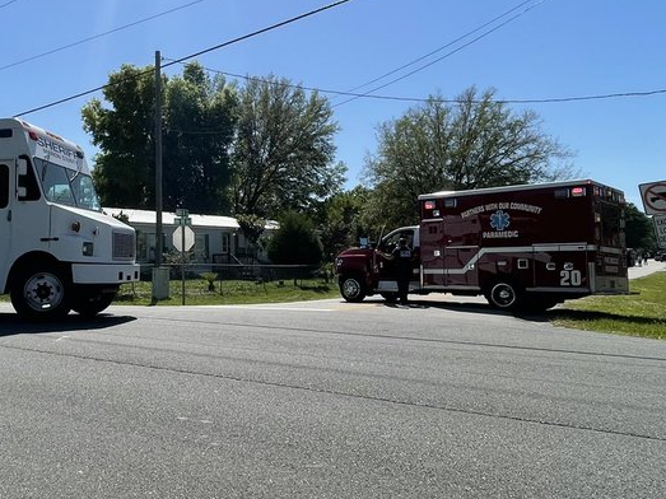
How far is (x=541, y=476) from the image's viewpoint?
461 centimetres

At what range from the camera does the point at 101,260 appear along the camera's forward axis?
13.2 metres

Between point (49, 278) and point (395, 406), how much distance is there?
337 inches

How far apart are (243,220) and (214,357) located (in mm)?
44578

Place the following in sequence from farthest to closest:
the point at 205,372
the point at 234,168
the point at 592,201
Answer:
the point at 234,168 → the point at 592,201 → the point at 205,372

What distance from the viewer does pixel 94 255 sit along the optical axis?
1308cm

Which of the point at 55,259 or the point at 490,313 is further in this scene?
the point at 490,313

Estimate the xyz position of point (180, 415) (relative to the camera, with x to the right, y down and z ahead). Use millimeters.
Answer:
(-1259, 1338, 5834)

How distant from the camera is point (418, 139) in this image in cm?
4903

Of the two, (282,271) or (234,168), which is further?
(234,168)

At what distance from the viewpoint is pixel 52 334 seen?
11.1 meters

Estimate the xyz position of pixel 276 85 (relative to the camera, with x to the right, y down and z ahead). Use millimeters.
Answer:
(-4451, -12344, 54431)

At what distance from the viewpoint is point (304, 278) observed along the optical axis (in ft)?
115

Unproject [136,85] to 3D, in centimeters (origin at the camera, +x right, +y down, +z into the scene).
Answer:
(-1416, -1176, 5028)

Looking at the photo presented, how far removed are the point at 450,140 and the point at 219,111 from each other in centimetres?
1675

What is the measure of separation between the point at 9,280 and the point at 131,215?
31.8 m

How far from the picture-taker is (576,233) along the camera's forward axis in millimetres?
18559

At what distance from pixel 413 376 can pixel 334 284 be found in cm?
2447

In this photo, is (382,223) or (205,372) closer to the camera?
(205,372)

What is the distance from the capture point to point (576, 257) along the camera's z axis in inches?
734

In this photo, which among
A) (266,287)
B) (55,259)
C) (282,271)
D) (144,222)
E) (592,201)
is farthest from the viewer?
(144,222)

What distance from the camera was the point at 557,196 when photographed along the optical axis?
61.4 ft

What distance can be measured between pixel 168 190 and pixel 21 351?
46.3 metres
